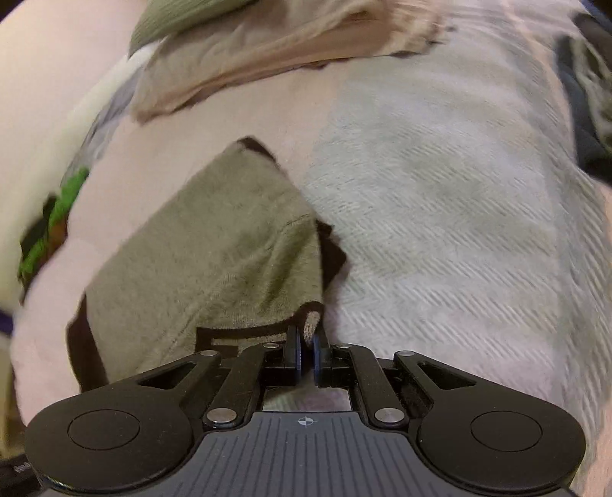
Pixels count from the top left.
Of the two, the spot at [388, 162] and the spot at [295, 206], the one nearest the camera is the spot at [295, 206].
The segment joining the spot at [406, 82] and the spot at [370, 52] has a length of 0.104 meters.
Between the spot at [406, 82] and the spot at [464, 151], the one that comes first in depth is the spot at [464, 151].
